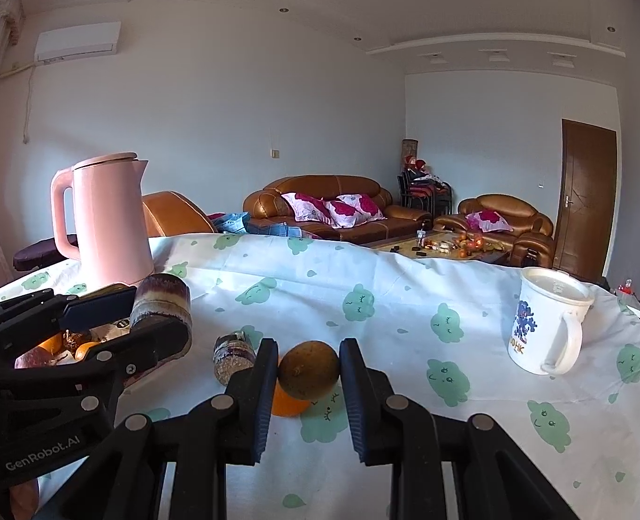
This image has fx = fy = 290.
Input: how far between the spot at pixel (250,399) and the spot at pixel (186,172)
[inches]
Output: 106.0 inches.
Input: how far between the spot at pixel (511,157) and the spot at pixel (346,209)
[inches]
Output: 102.3 inches.
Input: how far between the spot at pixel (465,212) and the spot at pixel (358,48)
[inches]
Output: 108.5 inches.
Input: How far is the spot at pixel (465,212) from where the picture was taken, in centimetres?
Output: 348.9 centimetres.
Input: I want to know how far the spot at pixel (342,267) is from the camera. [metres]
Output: 0.420 metres.
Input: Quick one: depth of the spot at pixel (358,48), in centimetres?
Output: 328.1 centimetres.
